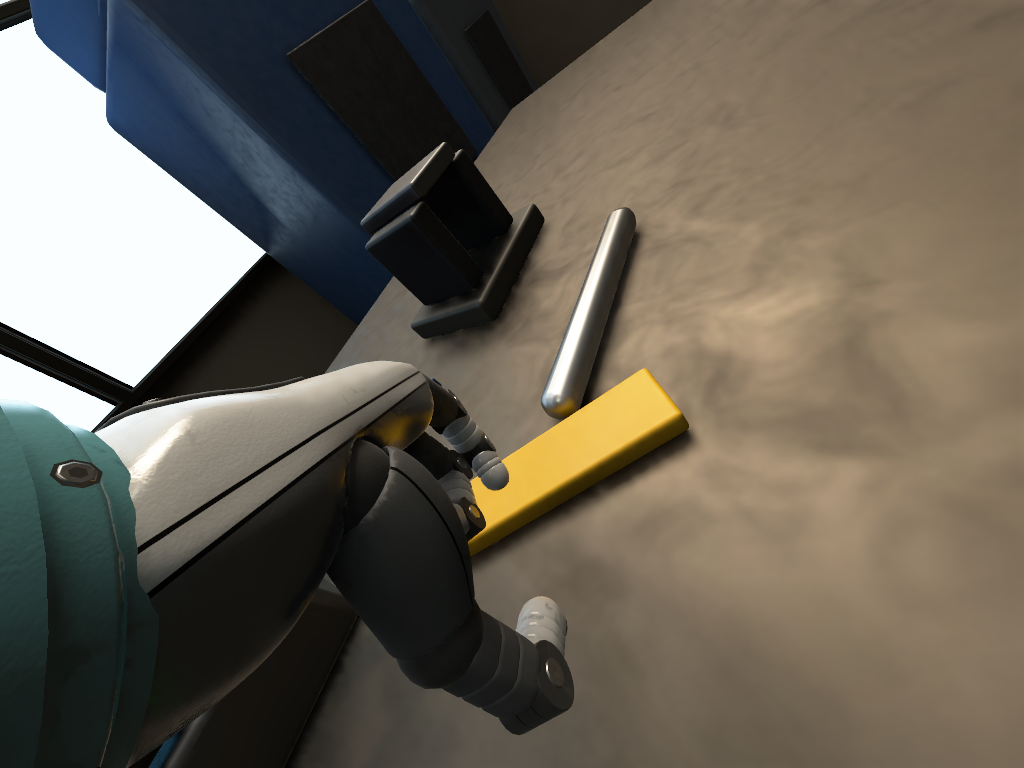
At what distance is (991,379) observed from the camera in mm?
145

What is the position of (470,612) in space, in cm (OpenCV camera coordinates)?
(-1.0, 5.8, 9.6)

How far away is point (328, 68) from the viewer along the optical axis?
3.940ft

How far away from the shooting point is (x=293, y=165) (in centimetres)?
114.7

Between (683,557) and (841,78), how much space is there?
39.3cm

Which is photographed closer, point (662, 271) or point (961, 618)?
point (961, 618)

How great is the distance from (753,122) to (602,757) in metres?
0.463

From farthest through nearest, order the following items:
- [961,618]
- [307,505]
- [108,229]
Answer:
[108,229] → [961,618] → [307,505]

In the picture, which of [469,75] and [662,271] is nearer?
[662,271]

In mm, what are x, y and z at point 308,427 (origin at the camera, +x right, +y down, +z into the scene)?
(-38, 8, 71)

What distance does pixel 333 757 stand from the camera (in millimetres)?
222

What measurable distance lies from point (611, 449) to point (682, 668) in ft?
0.321

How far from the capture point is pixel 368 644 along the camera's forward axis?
0.840 feet

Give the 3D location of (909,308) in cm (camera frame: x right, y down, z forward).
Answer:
(18.4, -3.5, 17.6)

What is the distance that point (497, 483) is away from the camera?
180mm

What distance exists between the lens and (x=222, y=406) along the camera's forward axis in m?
0.064

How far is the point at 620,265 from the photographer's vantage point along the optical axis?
0.316m

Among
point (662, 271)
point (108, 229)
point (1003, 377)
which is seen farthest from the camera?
point (108, 229)

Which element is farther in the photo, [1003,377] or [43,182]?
[43,182]

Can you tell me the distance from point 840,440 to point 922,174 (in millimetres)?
173

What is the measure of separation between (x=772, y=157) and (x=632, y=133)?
0.250 metres

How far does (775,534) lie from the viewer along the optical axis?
0.516 feet

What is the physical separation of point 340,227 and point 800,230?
4.532ft
